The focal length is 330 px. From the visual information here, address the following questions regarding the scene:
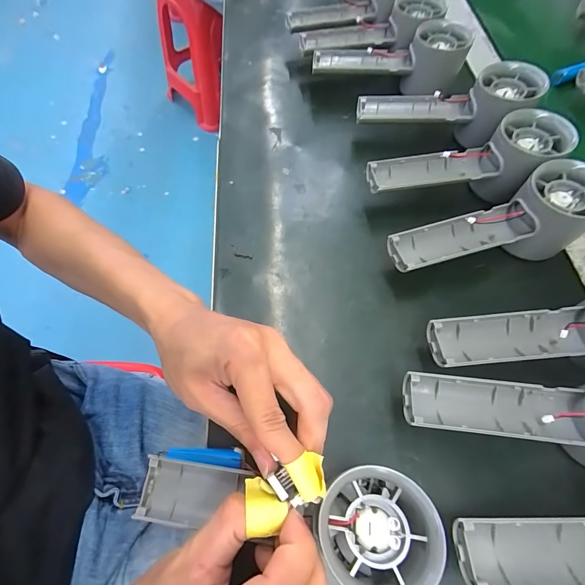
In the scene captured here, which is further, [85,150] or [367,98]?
[85,150]

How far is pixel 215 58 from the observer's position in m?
1.194

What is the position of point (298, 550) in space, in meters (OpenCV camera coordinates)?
(0.002, 0.112, 0.137)

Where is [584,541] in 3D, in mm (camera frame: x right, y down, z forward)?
(159, 138, 191)

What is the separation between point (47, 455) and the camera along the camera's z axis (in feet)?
0.892

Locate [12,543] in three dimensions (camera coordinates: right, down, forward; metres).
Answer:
(-0.231, 0.208, 0.237)

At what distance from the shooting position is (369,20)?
17.69 inches

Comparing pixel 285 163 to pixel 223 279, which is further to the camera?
pixel 285 163

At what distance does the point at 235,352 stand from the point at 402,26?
43.5 cm

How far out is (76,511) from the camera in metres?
0.270

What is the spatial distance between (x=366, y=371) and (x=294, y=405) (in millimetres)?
101

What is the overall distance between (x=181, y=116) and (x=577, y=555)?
64.07 inches

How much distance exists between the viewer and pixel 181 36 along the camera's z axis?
1.479 meters

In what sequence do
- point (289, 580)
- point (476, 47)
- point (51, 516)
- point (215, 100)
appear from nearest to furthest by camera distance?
point (289, 580) → point (51, 516) → point (476, 47) → point (215, 100)

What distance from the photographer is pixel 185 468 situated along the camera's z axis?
0.189m

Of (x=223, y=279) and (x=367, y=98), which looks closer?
(x=223, y=279)

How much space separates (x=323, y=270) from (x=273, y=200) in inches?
3.47

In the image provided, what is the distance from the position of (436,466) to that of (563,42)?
0.587 metres

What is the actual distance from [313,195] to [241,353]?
21.2 cm

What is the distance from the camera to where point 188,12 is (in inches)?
44.06

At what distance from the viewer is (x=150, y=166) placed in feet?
4.281

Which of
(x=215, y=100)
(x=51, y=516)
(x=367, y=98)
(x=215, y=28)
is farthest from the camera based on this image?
(x=215, y=100)

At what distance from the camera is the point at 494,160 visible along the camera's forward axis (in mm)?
320
